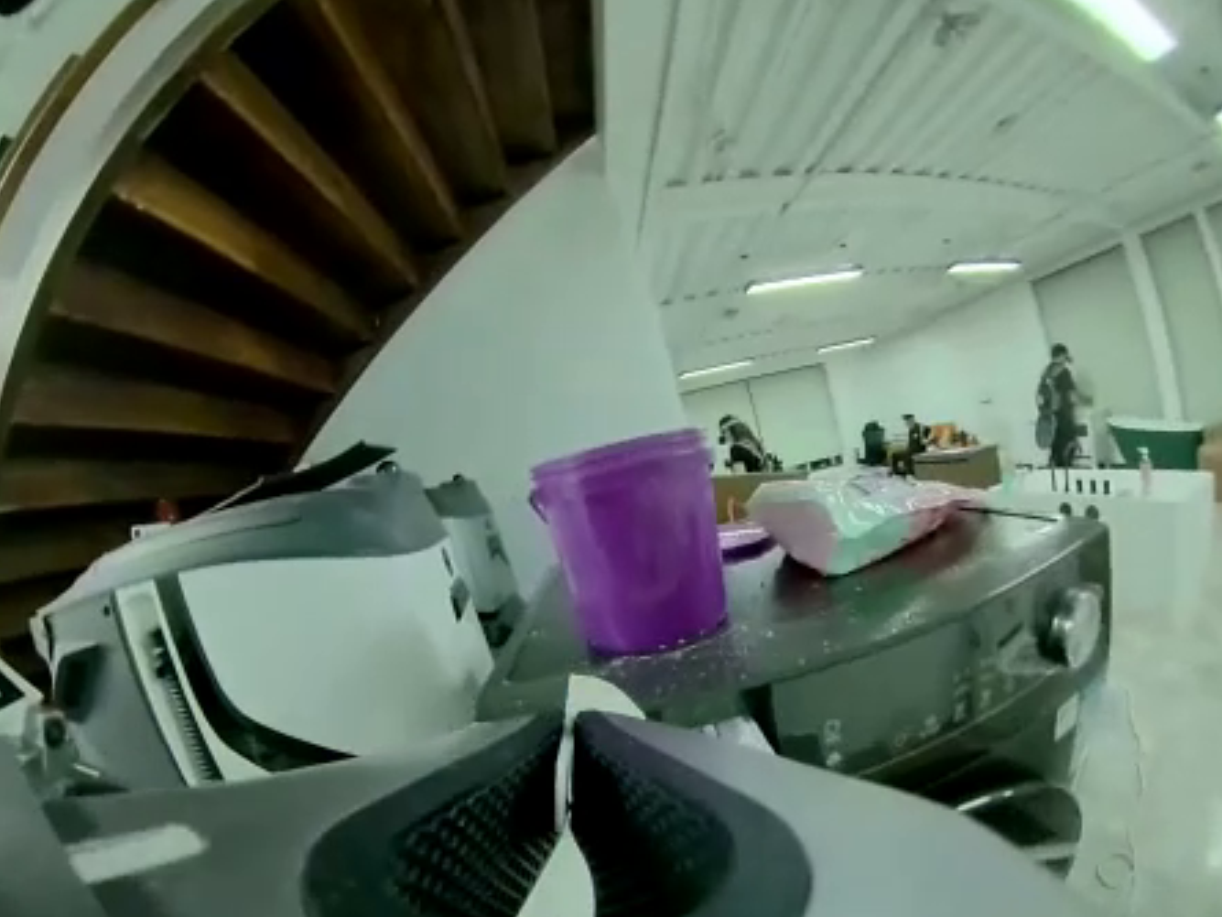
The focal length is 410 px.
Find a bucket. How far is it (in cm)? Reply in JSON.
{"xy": [635, 542], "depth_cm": 30.8}
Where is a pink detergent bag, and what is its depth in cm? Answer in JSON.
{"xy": [874, 512], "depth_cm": 33.7}
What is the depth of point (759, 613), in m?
0.326
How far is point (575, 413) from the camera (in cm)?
163.3
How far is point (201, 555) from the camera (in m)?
0.376
